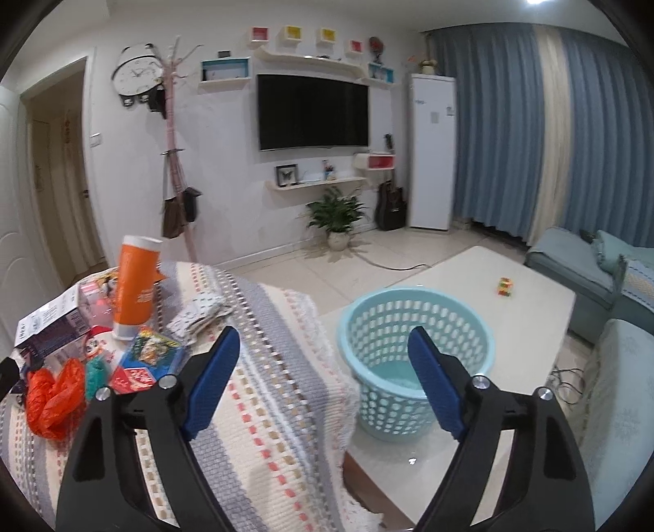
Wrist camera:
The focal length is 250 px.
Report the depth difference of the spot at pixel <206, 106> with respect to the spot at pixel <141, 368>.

1.19 m

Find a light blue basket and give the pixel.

<386, 372>

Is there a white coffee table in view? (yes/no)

Yes

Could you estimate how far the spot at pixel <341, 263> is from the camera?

1.99 m

